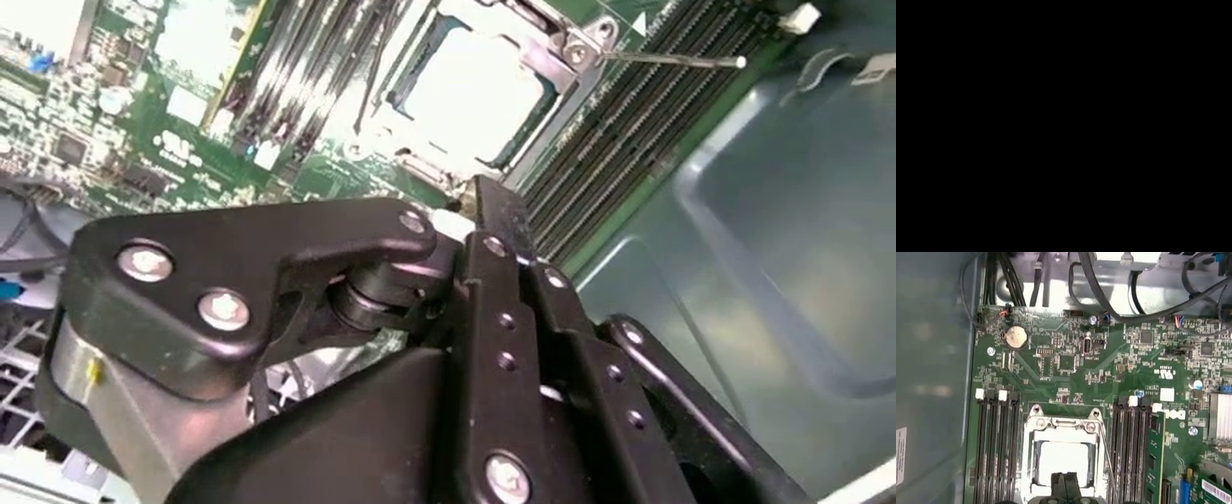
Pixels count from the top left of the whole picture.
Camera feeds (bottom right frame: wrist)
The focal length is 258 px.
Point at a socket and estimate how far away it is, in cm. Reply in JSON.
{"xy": [1035, 430], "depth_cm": 23.6}
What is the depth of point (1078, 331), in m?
0.245
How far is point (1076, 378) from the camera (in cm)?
24.3
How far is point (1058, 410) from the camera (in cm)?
24.2
